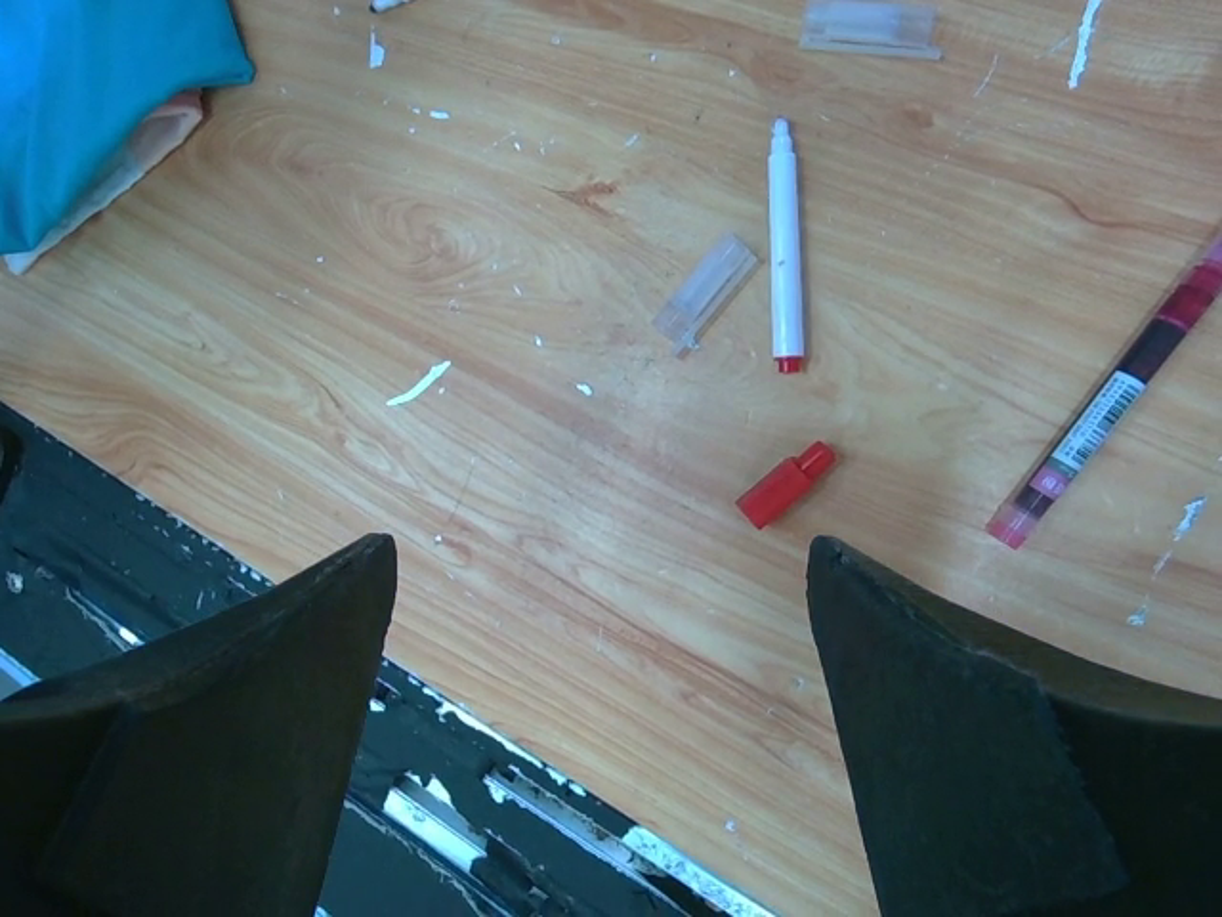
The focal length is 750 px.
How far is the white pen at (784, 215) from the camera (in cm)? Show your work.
Real size ~ 8.3 cm
Endpoints: (782, 119), (789, 373)
Apparent size = sqrt((789 - 782)**2 + (373 - 119)**2) = 254 px
Depth = focal length * real size / apparent size = 750 * 8.3 / 254 = 24.5 cm
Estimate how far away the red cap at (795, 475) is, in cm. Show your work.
Real size ~ 3.4 cm
Endpoints: (748, 516), (829, 447)
Apparent size = sqrt((829 - 748)**2 + (516 - 447)**2) = 106 px
Depth = focal length * real size / apparent size = 750 * 3.4 / 106 = 24.1 cm
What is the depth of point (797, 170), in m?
0.245
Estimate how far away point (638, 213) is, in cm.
26.5
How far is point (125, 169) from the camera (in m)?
0.335
